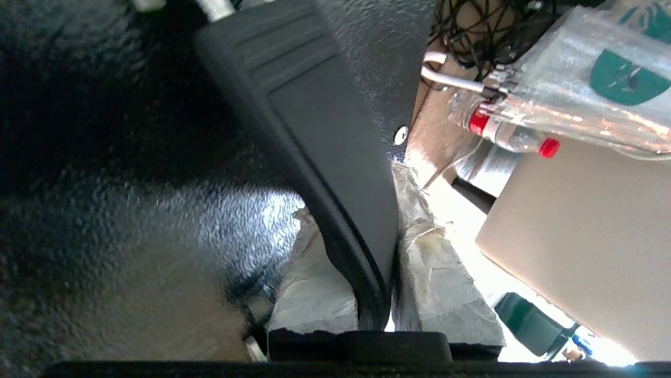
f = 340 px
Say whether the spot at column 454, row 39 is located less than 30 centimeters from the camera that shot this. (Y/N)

N

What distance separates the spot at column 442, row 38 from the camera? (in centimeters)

60.4 centimeters

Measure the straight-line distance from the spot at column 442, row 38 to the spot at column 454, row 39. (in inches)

0.9 inches

